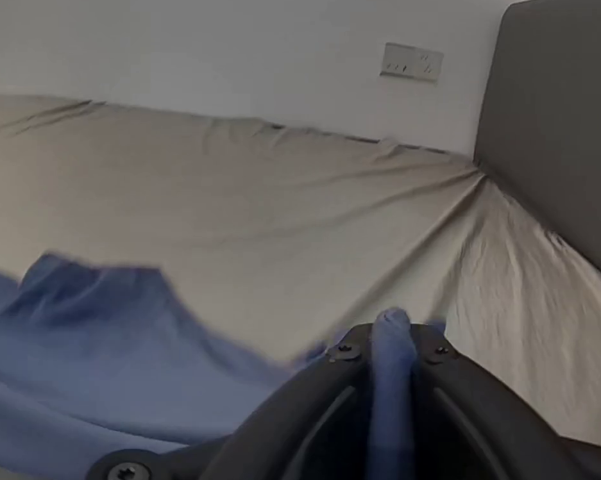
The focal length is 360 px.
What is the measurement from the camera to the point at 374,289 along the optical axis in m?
0.433

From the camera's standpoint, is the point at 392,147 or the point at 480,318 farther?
the point at 392,147

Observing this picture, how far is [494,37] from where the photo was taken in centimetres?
84.9

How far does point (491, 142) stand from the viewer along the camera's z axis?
2.838ft

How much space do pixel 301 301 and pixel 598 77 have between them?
23.41 inches

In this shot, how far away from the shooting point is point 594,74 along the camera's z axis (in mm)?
428

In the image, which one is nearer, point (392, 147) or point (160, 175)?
point (160, 175)

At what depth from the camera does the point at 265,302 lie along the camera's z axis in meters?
0.407

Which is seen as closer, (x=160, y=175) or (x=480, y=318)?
(x=480, y=318)

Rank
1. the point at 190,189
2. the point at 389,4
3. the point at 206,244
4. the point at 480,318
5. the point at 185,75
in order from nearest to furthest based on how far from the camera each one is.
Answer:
the point at 480,318
the point at 206,244
the point at 190,189
the point at 389,4
the point at 185,75

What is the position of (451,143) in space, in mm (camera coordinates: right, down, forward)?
(467, -298, 1038)

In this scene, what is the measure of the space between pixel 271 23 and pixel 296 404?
1055 millimetres

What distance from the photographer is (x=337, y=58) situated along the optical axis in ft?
3.109

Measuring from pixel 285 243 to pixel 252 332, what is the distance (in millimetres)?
174

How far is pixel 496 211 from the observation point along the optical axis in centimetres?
66.2

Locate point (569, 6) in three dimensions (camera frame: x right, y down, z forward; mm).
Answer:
(518, -462, 473)

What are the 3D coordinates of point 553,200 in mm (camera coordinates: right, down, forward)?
(480, -63, 578)

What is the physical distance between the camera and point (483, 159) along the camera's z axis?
923 millimetres

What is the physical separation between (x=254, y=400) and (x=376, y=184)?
1.790ft

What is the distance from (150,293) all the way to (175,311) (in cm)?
4.1

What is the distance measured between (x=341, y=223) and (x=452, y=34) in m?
0.731

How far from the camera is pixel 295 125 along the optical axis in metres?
1.063

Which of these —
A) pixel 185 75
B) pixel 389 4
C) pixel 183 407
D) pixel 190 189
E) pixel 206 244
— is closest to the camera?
pixel 183 407
